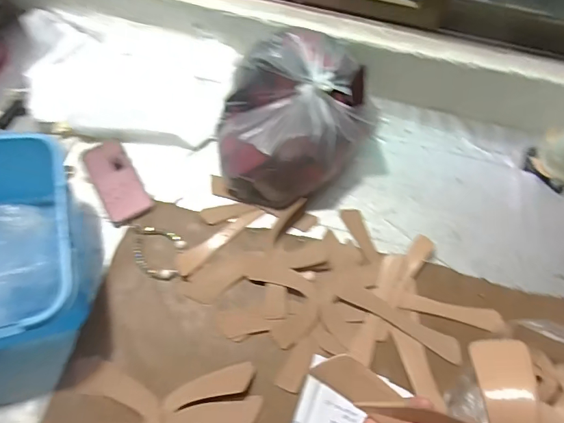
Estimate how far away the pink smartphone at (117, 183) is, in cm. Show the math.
Edges: (97, 145), (135, 218)
Real size across the line of sight ≈ 13.7 cm
Size in pixels = √((135 - 97)² + (218 - 145)²) = 82 px
Focal length ≈ 430 px
Distance = focal length × real size / size in pixels = 430 × 13.7 / 82 = 71.8 cm
